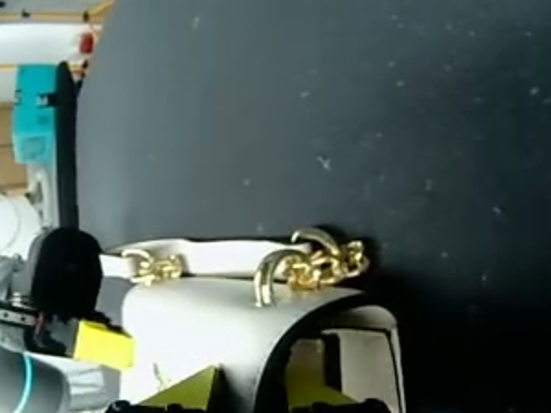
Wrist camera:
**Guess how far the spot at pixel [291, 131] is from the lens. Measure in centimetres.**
roughly 15.4 cm

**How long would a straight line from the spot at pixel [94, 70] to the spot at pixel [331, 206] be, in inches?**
roughly 20.9 in

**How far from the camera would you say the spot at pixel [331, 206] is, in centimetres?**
roughly 13.7 cm

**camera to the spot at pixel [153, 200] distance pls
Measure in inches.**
roughly 11.7 in

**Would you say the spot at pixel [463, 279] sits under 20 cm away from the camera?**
yes

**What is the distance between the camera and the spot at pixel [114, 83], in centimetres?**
roughly 40.5 cm

